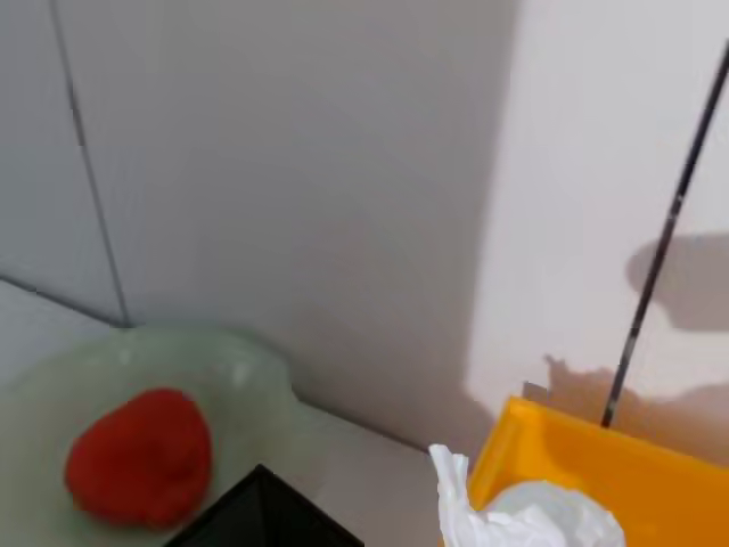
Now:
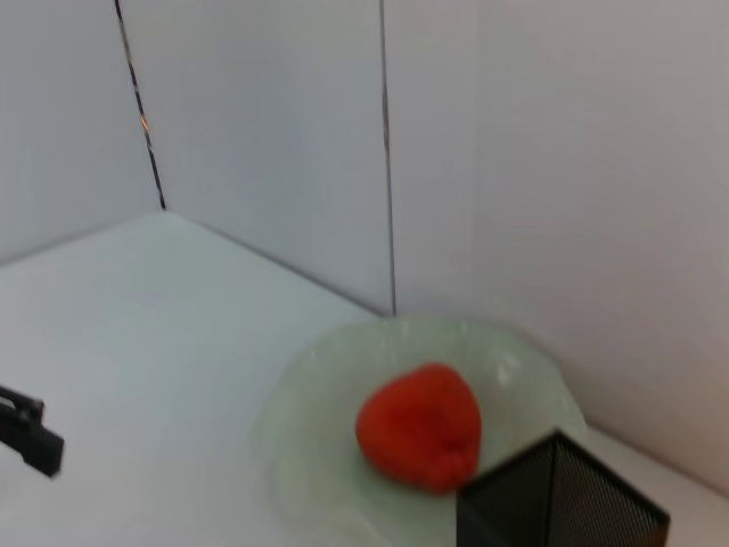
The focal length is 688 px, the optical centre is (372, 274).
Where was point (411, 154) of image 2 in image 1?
[109, 152]
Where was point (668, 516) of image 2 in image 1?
[361, 543]
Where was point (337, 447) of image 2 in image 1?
[50, 496]
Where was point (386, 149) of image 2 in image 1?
[81, 147]
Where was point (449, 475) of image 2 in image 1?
[174, 510]
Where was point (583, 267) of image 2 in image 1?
[299, 269]
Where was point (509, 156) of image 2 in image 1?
[209, 157]
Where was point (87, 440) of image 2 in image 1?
out of view
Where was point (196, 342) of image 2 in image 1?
out of view
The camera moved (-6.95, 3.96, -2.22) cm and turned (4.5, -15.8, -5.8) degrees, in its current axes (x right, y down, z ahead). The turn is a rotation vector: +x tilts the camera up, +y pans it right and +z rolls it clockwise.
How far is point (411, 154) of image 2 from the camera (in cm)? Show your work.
Same point in image 1: (109, 152)
Lens distortion: small
Without the rotation = (109, 152) rotated by (-4.5, 15.8, 5.8) degrees = (322, 198)
Shift in x = 322 - 411 = -89 px
Pixels from centre = 322 - 372 = -50 px
Depth = (focal length × move right - pixels from centre × move ahead) / shift = (688 × (-6.95) - (-50) × (-2.22)) / (-89) = (-4781.6 - 111) / (-89) = -4892.6 / (-89) = 55.0 cm
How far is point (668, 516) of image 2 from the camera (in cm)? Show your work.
Same point in image 1: (361, 543)
Lens distortion: small
Without the rotation = (361, 543) rotated by (-4.5, 15.8, 5.8) degrees = (525, 624)
Shift in x = 525 - 668 = -143 px
Pixels from centre = 525 - 372 = 153 px
Depth = (focal length × move right - pixels from centre × move ahead) / shift = (688 × (-6.95) - 153 × (-2.22)) / (-143) = (-4781.6 - (-339.66)) / (-143) = -4441.94 / (-143) = 31.1 cm
